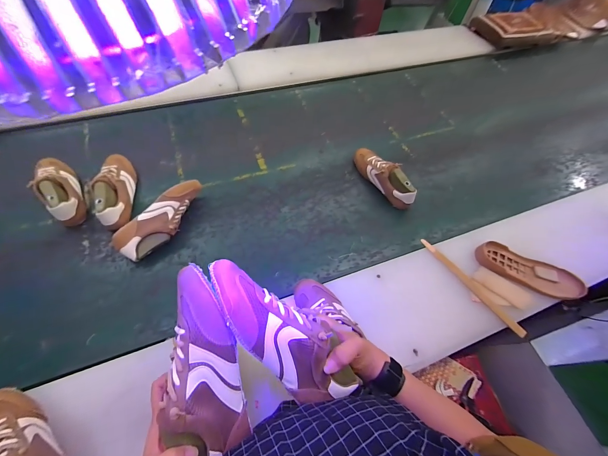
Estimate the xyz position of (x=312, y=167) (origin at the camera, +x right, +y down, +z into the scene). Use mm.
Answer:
(28, -208, 932)

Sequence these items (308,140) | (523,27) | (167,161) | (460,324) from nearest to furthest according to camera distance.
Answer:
1. (460,324)
2. (167,161)
3. (308,140)
4. (523,27)

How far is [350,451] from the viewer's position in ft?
0.838

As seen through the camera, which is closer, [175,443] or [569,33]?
[175,443]

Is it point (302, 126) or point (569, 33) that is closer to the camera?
point (302, 126)

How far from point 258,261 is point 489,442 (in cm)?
57.1

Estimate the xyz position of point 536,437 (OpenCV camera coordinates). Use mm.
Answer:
(607, 547, 708)

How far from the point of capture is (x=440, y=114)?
1.234 metres

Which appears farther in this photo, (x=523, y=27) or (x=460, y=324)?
(x=523, y=27)

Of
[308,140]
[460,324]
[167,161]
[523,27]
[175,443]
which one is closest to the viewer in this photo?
[175,443]

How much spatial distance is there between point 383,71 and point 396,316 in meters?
1.172

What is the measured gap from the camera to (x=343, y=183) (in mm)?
907

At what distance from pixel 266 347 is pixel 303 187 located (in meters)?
0.623

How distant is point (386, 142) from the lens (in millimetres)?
1047

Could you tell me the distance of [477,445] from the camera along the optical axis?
0.268 meters

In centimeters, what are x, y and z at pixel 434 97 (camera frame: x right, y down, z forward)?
(60.3, -60.3, 125.4)

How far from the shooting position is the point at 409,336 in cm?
62.0

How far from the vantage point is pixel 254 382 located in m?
0.548

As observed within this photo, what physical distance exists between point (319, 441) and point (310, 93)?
3.894ft

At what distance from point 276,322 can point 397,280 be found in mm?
434

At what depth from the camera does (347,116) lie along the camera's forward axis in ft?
3.613

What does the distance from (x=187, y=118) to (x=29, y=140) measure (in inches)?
19.81

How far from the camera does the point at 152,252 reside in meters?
0.711
